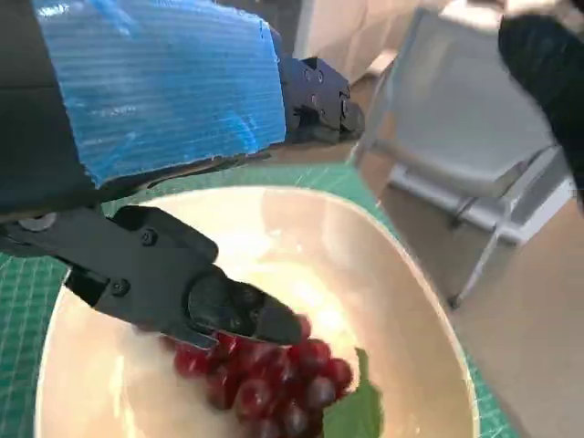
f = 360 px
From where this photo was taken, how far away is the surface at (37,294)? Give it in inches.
10.4 inches.
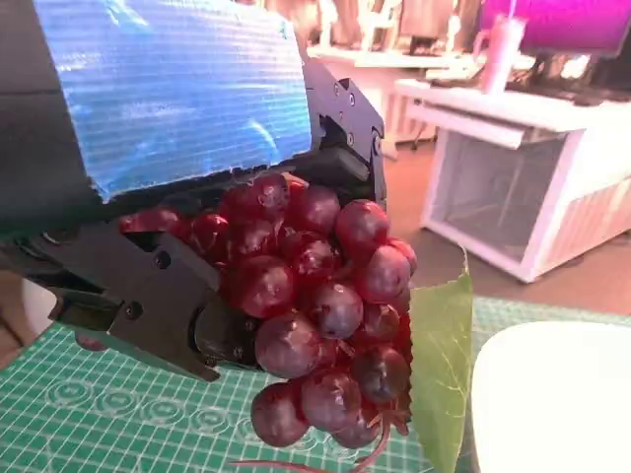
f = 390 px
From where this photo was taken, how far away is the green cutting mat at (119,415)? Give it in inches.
9.8 inches.
